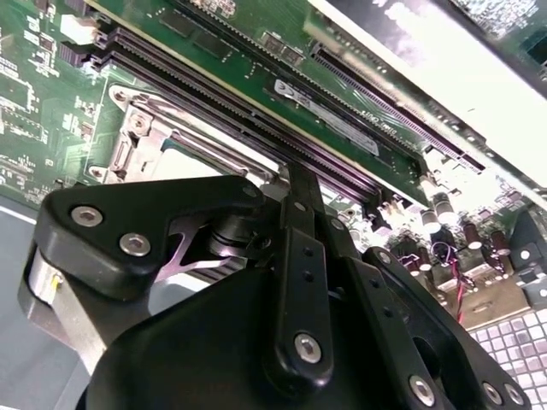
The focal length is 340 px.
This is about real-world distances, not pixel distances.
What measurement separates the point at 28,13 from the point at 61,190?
10.1 cm

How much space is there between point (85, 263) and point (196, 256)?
0.04 m

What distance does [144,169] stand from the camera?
17.2cm

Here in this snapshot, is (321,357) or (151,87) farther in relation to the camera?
(151,87)

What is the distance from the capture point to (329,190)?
0.551ft

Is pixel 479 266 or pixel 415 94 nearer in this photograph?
pixel 415 94

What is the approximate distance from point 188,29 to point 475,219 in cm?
16.3

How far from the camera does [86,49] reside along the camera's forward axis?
123mm

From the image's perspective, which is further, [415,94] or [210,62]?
[210,62]

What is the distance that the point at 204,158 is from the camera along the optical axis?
16.5 centimetres

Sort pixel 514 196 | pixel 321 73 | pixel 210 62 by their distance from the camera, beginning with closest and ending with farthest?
pixel 210 62 < pixel 321 73 < pixel 514 196

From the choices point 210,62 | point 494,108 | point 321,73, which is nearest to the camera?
point 494,108

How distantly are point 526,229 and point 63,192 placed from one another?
0.20m

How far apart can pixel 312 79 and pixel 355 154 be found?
0.04m

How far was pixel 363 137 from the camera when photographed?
0.13 metres

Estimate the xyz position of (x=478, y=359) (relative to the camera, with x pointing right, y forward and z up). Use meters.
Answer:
(0.054, 0.088, -0.041)

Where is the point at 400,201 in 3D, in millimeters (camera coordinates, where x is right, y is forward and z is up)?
(59, 156, 0)

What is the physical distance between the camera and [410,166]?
144 mm

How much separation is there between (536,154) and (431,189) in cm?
7.5

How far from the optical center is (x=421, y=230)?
0.610 feet

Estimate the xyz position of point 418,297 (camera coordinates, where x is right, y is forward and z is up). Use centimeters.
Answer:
(4.6, 10.6, -3.0)

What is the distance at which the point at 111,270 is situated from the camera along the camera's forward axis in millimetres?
69

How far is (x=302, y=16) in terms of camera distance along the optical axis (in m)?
0.12
